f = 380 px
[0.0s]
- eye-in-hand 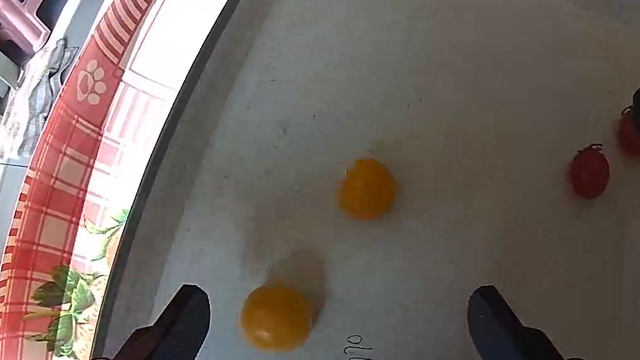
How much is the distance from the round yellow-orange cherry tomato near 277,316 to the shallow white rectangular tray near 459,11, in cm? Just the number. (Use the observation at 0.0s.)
16.3
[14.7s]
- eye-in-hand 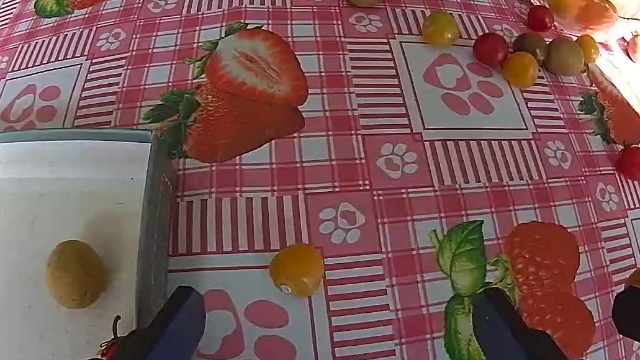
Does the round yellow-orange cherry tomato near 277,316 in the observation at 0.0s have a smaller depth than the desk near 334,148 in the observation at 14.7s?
Yes
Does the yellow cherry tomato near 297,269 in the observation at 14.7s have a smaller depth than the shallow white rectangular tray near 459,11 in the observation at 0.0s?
Yes
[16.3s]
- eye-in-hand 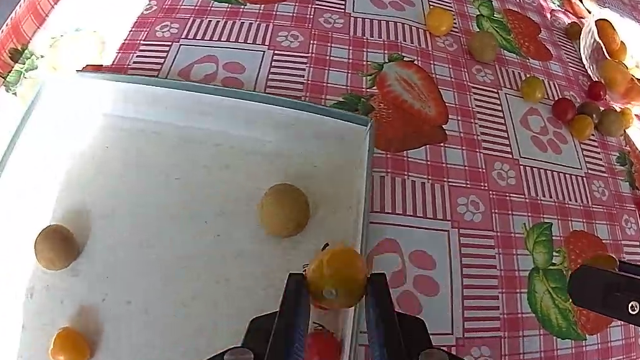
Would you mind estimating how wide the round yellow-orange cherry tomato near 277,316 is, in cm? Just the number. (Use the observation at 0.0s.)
2.4
